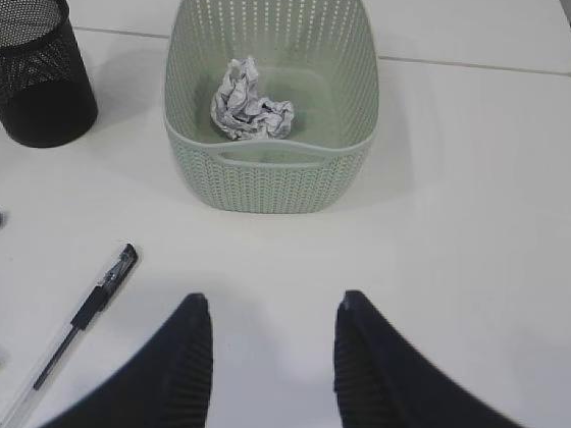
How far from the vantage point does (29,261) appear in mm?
367

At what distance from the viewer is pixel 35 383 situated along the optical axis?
314 mm

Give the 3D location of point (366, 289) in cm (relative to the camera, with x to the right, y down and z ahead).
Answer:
(5.9, 5.5, 36.6)

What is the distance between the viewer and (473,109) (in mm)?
481

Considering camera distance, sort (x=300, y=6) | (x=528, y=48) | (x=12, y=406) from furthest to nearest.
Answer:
(x=528, y=48) → (x=300, y=6) → (x=12, y=406)

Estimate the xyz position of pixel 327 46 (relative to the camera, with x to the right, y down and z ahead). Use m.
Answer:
(0.040, -0.160, 0.474)

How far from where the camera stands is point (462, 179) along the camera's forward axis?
430 mm

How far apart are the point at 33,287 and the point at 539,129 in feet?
1.473

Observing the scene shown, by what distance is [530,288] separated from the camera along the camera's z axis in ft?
1.223

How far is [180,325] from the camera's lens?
0.321 feet

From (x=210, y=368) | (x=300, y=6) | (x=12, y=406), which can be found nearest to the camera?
(x=210, y=368)

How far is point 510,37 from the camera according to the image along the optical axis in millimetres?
551

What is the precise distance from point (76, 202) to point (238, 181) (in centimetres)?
14.3

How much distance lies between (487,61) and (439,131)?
125 millimetres

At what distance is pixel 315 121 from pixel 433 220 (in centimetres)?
13.9

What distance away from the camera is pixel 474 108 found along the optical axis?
18.97 inches

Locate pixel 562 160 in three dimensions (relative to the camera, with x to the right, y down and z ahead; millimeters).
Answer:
(244, -47, 447)

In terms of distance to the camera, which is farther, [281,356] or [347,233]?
[347,233]

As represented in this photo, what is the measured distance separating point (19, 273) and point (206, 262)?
133 mm

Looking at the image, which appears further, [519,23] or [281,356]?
[519,23]

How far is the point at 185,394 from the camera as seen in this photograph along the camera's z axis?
8.7cm

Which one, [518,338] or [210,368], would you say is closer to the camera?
[210,368]

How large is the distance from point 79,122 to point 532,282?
15.19 inches
